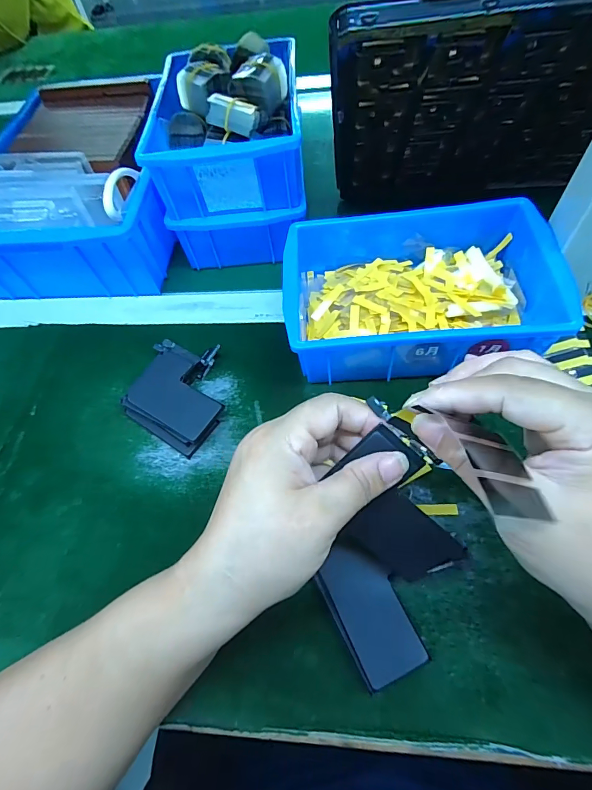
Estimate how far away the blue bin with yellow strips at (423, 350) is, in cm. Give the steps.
Edge pixels: (282, 310), (575, 278)
Actual size: about 24.2 cm
Size in pixels = sqrt((575 - 282)^2 + (310 - 278)^2) = 295 px
Focal length: about 390 px
Distance from the camera = focal length * actual size / size in pixels = 390 * 24.2 / 295 = 32.0 cm
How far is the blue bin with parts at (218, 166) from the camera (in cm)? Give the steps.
Edge pixels: (270, 39), (269, 212)
Actual size: about 16.1 cm
Size in pixels = sqrt((270 - 269)^2 + (212 - 39)^2) = 173 px
Distance from the camera = focal length * actual size / size in pixels = 390 * 16.1 / 173 = 36.3 cm
